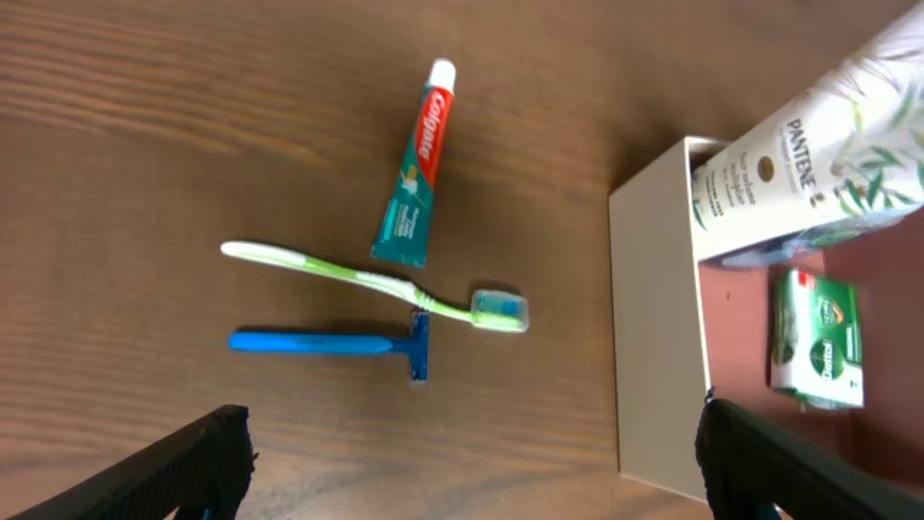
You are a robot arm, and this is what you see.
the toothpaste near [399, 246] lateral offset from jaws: 4 centimetres to the left
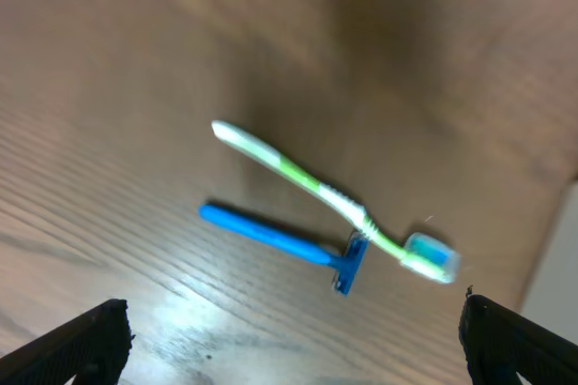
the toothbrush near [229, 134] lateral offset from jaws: 4 centimetres to the left
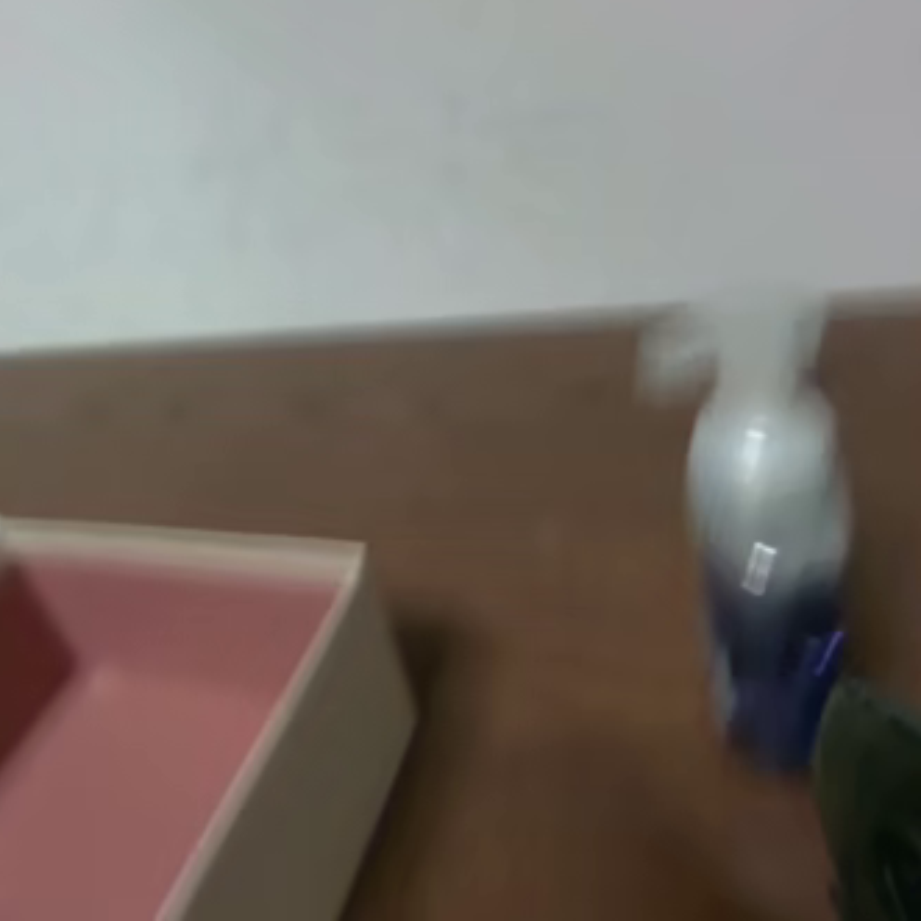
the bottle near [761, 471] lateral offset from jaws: 12 centimetres to the right
